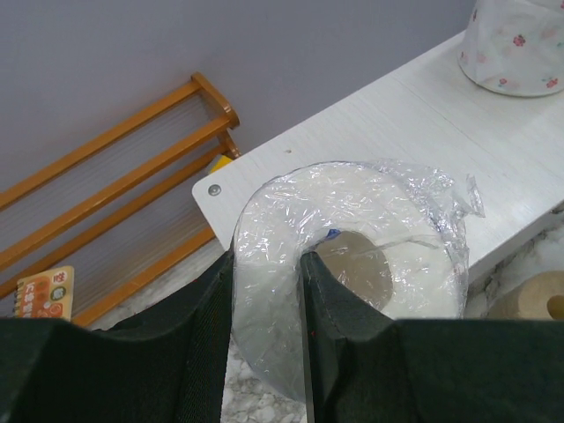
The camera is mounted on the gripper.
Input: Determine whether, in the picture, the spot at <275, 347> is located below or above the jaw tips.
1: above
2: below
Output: 2
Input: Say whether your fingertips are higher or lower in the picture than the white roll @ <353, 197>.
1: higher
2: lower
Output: 2
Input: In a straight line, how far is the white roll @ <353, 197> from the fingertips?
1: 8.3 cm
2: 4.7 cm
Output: 2
